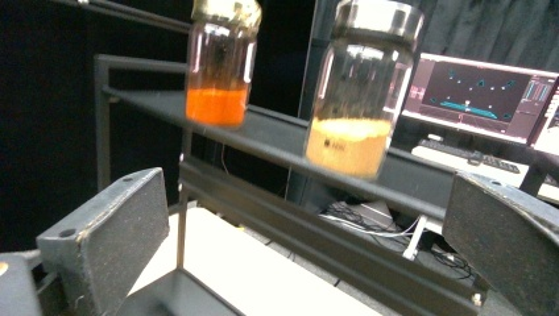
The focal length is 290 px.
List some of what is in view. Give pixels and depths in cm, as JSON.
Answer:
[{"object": "monitor", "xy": [484, 95], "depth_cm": 165.4}, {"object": "keyboard", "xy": [462, 153], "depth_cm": 162.3}]

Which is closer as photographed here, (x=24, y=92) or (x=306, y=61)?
(x=24, y=92)

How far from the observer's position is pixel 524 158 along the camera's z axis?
1.66 meters

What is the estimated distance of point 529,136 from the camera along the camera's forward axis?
1.55 metres

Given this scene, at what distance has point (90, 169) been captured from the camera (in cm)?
106.2

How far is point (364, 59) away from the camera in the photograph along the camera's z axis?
16.7 cm

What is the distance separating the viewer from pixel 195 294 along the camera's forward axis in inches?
14.81

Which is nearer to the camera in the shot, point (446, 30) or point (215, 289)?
point (215, 289)

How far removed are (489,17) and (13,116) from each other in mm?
2396

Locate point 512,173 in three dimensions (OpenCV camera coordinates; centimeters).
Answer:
(115.4, 7.7, 140.8)

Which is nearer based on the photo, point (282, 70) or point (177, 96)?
point (177, 96)

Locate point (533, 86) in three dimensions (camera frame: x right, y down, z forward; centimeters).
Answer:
(137.1, -38.6, 153.5)

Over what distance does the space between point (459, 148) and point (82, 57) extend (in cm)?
202.9

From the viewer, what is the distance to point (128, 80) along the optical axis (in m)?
1.03

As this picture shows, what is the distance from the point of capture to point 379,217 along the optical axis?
2.13m

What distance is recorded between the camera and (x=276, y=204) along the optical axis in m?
0.30

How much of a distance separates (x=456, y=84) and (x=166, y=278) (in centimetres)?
190.9

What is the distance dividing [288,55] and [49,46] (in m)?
0.87
